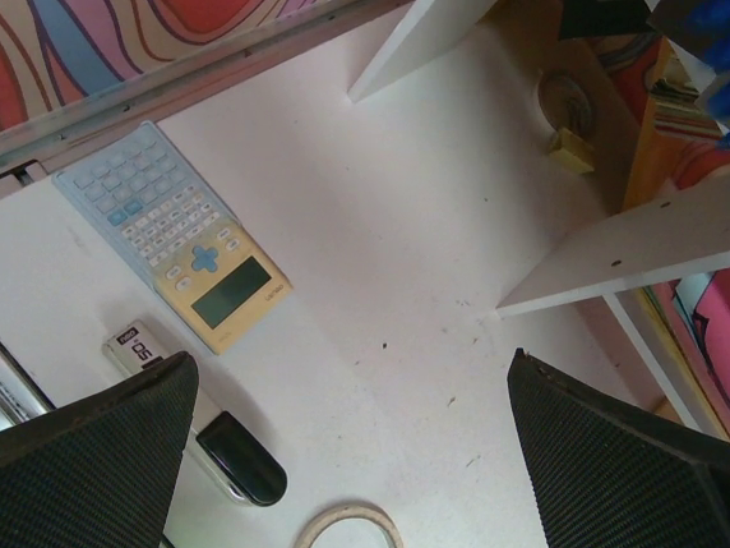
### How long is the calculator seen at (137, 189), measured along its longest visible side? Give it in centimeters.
15.9cm.

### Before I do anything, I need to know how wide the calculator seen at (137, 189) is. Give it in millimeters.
80mm.

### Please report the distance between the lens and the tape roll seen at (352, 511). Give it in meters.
0.382m.

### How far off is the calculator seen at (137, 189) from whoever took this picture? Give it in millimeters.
348mm.

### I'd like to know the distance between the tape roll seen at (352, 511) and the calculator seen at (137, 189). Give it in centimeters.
28.4cm.

